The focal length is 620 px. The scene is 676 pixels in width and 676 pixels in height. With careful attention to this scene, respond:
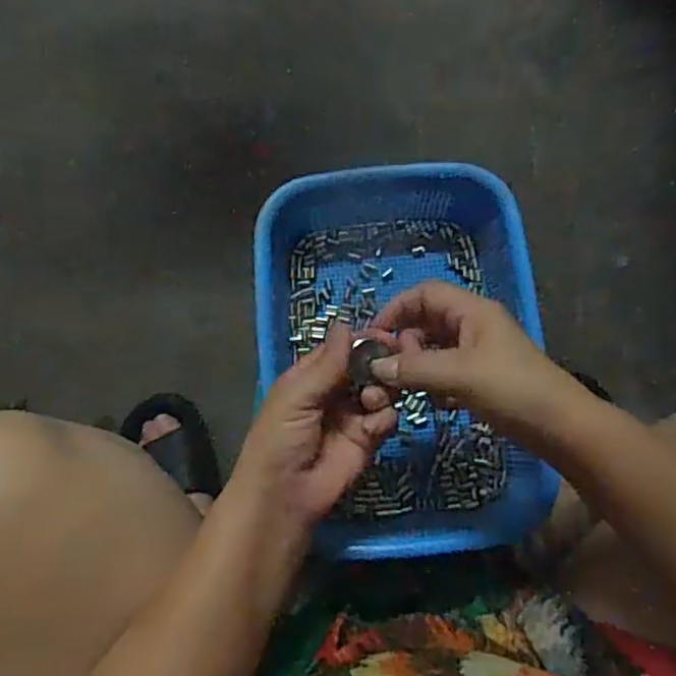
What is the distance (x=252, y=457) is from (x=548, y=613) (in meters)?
0.243

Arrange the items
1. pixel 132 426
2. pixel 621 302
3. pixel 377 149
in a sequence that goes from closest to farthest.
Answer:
pixel 132 426
pixel 621 302
pixel 377 149

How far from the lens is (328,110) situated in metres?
0.977

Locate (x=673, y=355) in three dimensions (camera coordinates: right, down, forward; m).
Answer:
(0.419, 0.022, 0.775)

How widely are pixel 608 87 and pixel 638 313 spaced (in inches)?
11.60

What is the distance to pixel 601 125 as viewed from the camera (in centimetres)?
81.4

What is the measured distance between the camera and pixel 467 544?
48.7 centimetres

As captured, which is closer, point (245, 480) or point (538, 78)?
point (245, 480)

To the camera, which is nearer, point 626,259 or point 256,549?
point 256,549

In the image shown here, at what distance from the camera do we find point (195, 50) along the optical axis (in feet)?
3.043

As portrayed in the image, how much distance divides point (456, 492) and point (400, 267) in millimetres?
194

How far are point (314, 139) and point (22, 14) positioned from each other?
0.445 metres

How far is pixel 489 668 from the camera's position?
1.305 ft

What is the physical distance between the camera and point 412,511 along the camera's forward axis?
0.500 meters

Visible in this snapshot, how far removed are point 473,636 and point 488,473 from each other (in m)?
0.122

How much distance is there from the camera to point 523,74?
2.848 ft

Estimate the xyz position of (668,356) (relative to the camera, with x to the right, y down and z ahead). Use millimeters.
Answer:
(416, 24, 781)

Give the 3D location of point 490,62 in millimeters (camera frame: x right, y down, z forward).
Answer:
(218, -395, 889)

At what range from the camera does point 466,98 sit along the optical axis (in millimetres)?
915

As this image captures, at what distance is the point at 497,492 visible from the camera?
498mm

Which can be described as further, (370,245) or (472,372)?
(370,245)

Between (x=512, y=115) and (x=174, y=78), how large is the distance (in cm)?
50.2

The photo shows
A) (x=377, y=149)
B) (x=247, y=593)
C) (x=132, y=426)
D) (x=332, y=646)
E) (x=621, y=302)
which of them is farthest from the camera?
(x=377, y=149)
